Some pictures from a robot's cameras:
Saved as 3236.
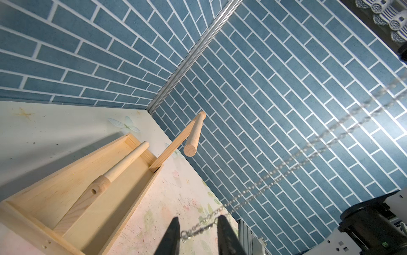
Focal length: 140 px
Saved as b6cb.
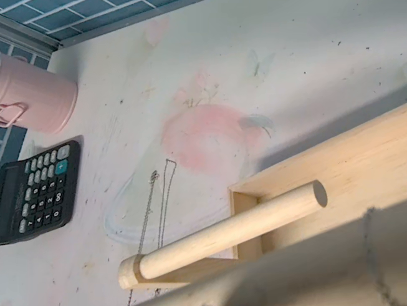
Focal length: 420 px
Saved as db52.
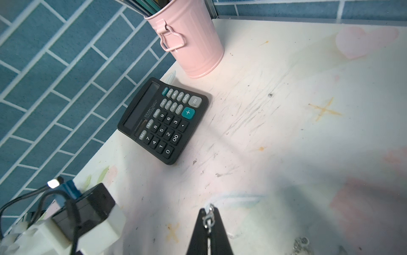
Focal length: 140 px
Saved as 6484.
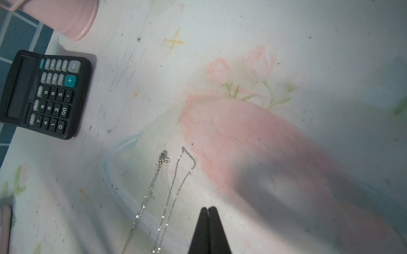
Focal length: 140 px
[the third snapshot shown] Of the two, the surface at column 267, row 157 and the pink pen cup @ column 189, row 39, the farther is the pink pen cup @ column 189, row 39.
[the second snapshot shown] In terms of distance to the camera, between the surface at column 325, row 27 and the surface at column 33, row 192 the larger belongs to the surface at column 33, row 192.
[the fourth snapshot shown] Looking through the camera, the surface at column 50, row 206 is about 22 centimeters away.
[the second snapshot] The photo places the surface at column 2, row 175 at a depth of 76 centimeters.
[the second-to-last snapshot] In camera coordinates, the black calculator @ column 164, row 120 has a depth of 24 centimeters.
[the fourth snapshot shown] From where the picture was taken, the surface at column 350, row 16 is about 10 centimeters away.
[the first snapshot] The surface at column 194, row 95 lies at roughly 73 centimeters from the camera.
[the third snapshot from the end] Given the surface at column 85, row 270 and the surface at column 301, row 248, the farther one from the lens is the surface at column 85, row 270.
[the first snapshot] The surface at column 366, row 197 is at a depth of 58 centimeters.
